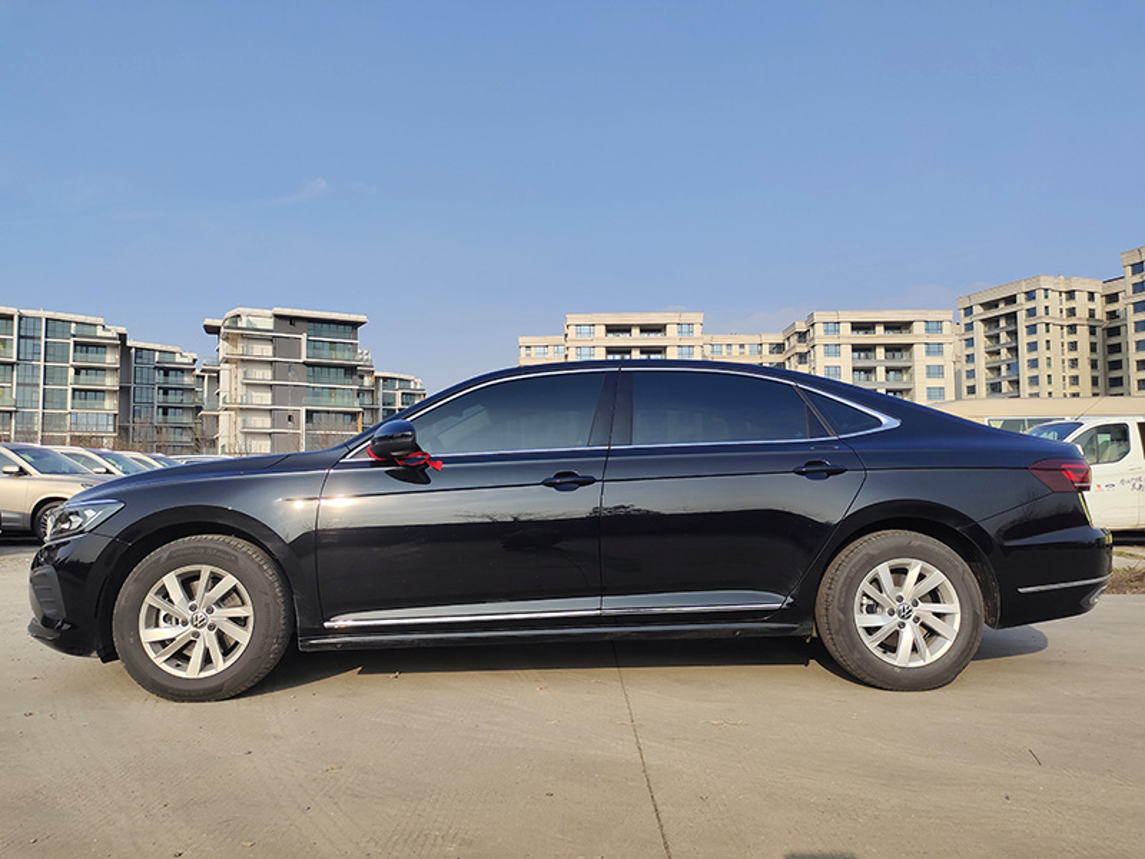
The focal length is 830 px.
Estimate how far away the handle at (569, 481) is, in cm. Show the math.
Endpoints: (542, 481), (597, 481)
Physical size ≈ 22.5 cm
Size in the image = 597 − 542 = 55 px
Distance from the camera = focal length × physical size / size in the image = 830 × 22.5 / 55 = 339.5 cm
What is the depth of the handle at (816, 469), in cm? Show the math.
Endpoints: (793, 471), (846, 471)
Physical size ≈ 22.1 cm
Size in the image = 846 − 793 = 53 px
Distance from the camera = focal length × physical size / size in the image = 830 × 22.1 / 53 = 346.1 cm
